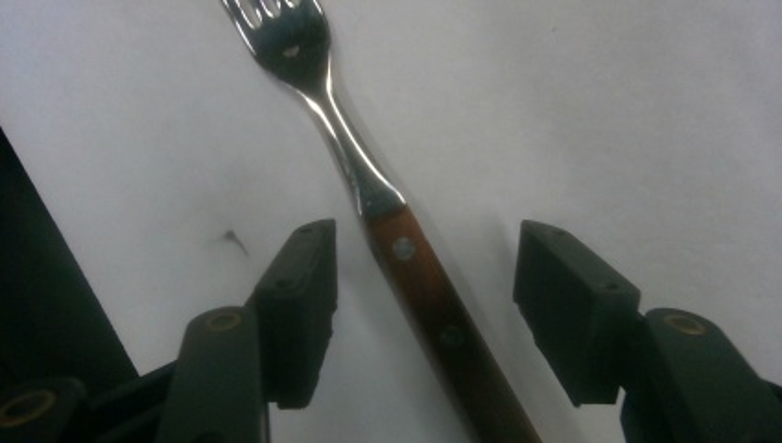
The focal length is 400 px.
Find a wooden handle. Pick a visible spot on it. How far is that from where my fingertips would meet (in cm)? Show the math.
Where the fingertips would meet: pixel (422, 252), depth ~ 11.2 cm
Wooden handle: pixel (458, 349), depth ~ 10.9 cm
Ahead = object depth - fingertip depth = 10.9 - 11.2 = -0.3 cm
Right of the fingertips ~ 1.0 cm
Down from the fingertips ~ 2.6 cm
Distance = sqrt(ahead**2 + right**2 + down**2) = sqrt((-0.3)**2 + 1.0**2 + 2.6**2) = 2.8 cm
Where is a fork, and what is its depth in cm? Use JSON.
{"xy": [281, 24], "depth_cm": 11.7}
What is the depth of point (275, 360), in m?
0.071
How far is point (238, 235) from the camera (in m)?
0.120
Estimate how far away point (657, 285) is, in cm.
11.6
